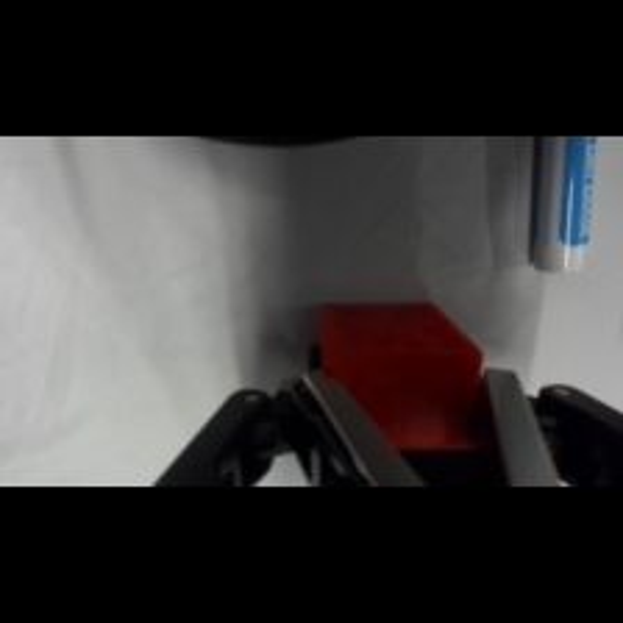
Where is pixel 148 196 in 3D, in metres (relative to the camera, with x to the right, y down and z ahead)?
(-0.069, -0.051, 0.143)

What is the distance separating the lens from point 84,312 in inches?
6.27

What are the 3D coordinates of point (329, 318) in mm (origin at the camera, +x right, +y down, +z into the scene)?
(7, 1, 139)

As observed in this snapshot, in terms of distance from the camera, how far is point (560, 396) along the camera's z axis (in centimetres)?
10.4

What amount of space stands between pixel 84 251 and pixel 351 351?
128 mm

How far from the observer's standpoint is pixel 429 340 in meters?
0.116

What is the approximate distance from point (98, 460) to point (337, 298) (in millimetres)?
160

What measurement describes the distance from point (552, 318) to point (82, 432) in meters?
0.246

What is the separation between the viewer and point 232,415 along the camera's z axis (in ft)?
0.322

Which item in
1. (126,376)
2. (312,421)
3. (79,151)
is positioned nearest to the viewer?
(312,421)

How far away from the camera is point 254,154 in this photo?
5.40 inches

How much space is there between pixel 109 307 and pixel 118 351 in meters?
0.023

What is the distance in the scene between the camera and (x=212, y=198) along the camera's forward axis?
0.143 metres

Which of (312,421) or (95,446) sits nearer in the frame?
(312,421)

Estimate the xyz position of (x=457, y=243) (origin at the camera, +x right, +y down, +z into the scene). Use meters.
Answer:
(0.064, -0.032, 0.148)

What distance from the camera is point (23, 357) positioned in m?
0.167

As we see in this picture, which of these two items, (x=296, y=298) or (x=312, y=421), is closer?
(x=312, y=421)

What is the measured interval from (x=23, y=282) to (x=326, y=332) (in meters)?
0.142

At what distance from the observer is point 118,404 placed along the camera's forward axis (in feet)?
0.575

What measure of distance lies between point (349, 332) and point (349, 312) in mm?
22

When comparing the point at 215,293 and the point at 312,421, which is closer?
the point at 312,421

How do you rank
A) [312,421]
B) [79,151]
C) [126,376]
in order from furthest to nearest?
[126,376] → [79,151] → [312,421]

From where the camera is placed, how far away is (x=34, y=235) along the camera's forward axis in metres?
0.148
